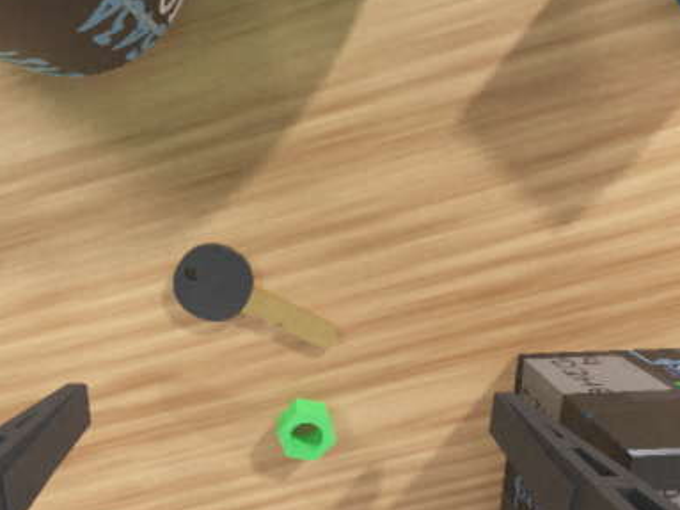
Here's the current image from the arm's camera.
<question>I want to know how far the surface at x=352, y=205 is from the camera. (in mm) Roughly is fine. Return JSON.</question>
<answer>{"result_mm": 133}</answer>
<question>Estimate how far from the lens the box at pixel x=647, y=430 is. (in mm) Roughly is fine. Return JSON.</question>
<answer>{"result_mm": 111}</answer>
<question>So how far is the surface at x=352, y=205 from the box at pixel x=647, y=430 (mm)? Roughly is fine. Return JSON.</question>
<answer>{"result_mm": 89}</answer>
<question>If you stretched a string from the key at pixel x=238, y=294 straight to the nut at pixel x=311, y=441, how long would it be (mm)? Roughly is fine. Return JSON.</question>
<answer>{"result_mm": 55}</answer>
<question>What's the camera depth reading for the surface at x=11, y=361 (mm)? Roughly is fine. Return JSON.</question>
<answer>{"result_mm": 131}</answer>
<question>For this image, determine the depth of the nut at pixel x=311, y=441. (in mm) Roughly is fine. Return JSON.</question>
<answer>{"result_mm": 145}</answer>
